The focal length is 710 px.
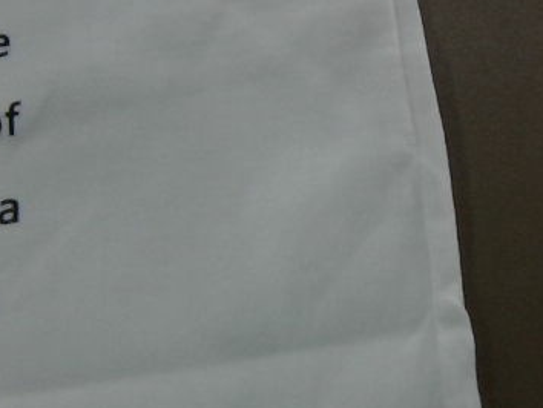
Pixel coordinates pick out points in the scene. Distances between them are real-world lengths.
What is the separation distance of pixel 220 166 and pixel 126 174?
0.024 meters

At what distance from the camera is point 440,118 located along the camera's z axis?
175 millimetres

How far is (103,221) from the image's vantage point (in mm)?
183

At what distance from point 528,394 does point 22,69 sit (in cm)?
15.0

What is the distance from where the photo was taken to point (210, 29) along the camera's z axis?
0.615ft

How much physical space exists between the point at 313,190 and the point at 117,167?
5.0 centimetres

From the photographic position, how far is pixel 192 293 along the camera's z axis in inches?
6.94

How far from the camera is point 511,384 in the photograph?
0.162m

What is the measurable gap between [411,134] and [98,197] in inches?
3.14

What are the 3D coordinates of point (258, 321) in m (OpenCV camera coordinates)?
(-0.003, 0.028, 0.173)

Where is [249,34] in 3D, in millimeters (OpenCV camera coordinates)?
(-6, -44, 186)

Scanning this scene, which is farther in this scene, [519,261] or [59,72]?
[59,72]

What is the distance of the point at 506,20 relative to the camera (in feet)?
0.577

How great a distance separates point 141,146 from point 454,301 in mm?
87

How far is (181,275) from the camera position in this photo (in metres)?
0.178

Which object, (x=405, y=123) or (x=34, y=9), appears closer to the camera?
(x=405, y=123)

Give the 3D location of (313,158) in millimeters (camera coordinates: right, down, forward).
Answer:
(11, -11, 177)

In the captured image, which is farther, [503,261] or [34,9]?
[34,9]

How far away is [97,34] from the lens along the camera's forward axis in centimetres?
19.1

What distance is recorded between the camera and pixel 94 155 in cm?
18.6

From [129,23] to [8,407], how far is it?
9.9 cm
